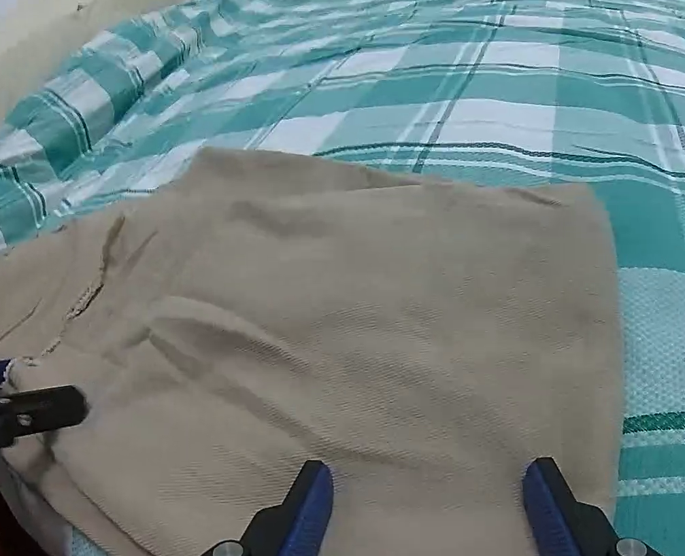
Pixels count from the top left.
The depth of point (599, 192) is nineteen centimetres.
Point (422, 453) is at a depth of eleven centimetres.
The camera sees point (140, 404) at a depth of fifteen centimetres.
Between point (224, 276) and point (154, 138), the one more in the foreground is point (224, 276).
